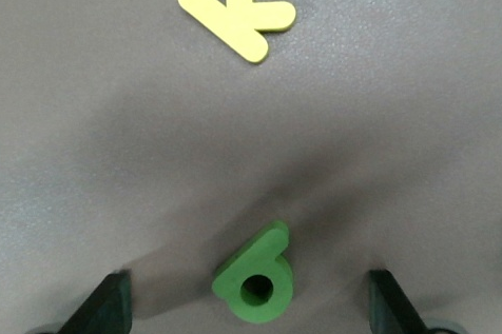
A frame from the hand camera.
From the fingertips, the distance to the small green letter comes to 2 centimeters.
